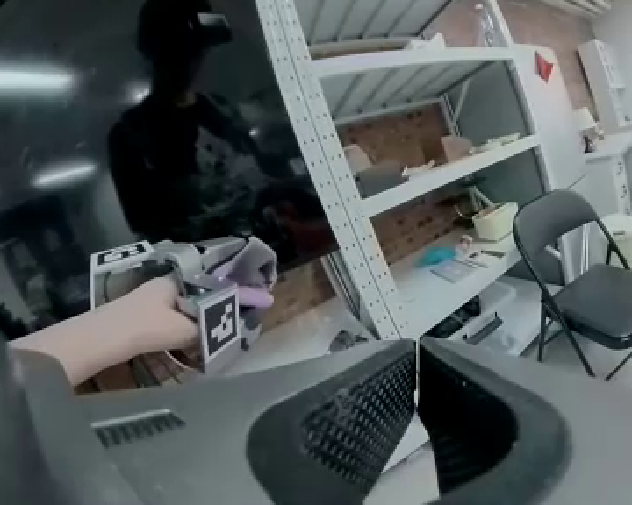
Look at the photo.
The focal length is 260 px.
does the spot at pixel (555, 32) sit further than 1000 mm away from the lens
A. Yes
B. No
A. Yes
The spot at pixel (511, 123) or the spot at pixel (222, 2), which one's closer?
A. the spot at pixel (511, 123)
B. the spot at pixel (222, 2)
B. the spot at pixel (222, 2)
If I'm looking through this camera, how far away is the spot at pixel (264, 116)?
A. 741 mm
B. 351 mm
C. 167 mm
B. 351 mm
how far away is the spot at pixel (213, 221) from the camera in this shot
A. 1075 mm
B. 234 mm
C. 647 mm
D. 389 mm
D. 389 mm
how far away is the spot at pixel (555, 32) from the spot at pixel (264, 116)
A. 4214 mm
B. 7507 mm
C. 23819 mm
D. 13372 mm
A. 4214 mm
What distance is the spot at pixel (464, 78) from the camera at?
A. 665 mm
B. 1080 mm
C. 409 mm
B. 1080 mm
